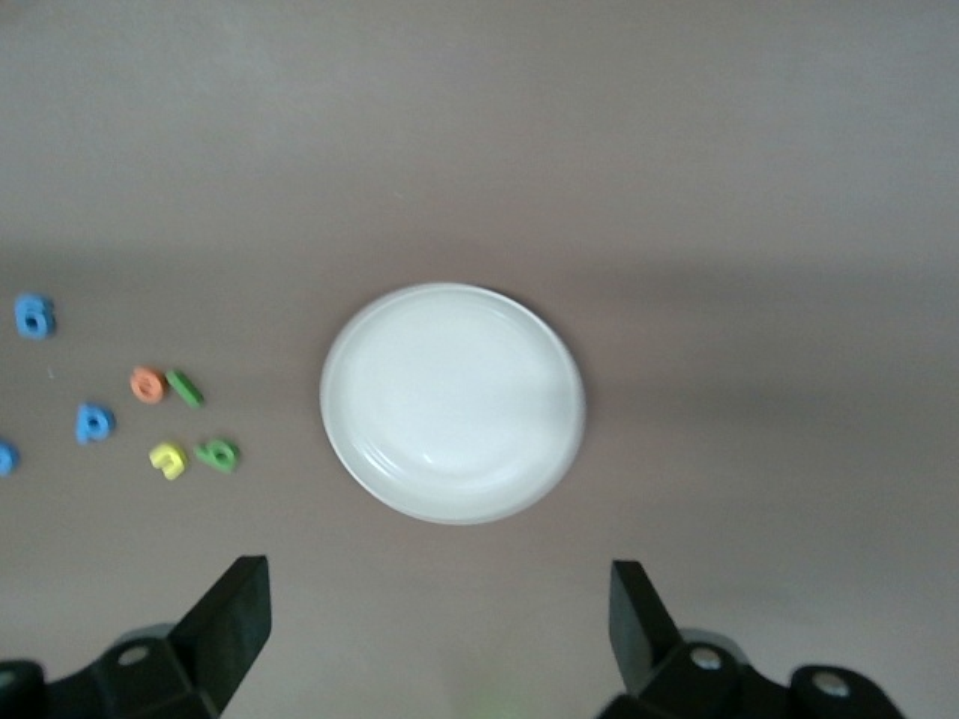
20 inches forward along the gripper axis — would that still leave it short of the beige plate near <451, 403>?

nope

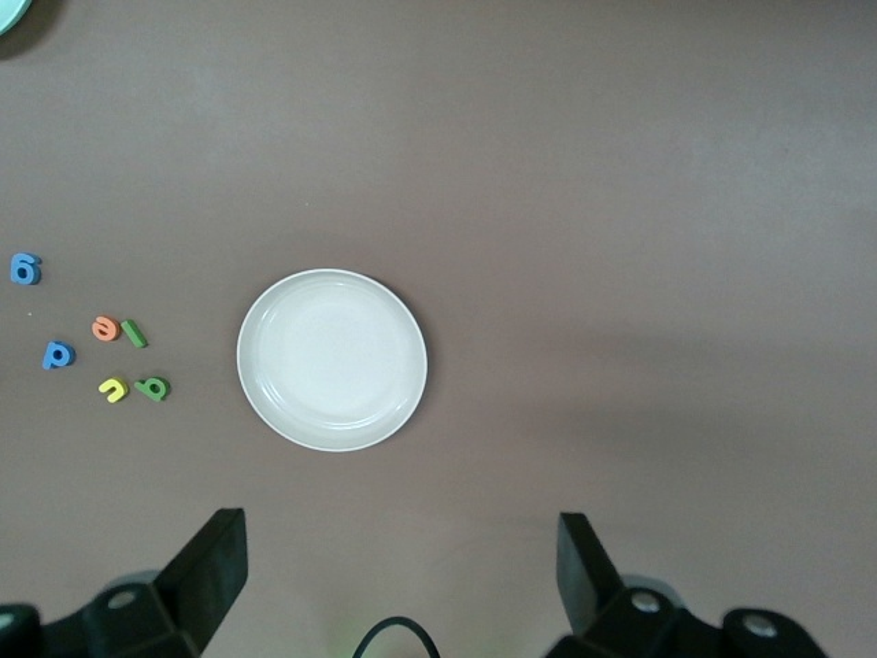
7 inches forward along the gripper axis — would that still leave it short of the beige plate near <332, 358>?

yep

